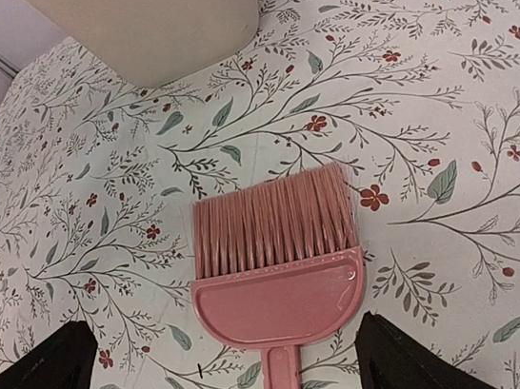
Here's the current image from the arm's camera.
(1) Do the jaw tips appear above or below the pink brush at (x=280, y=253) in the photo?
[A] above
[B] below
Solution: B
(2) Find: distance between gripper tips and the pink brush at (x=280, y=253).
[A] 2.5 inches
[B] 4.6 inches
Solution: B
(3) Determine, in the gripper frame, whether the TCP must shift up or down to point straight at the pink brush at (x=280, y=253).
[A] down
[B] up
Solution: A
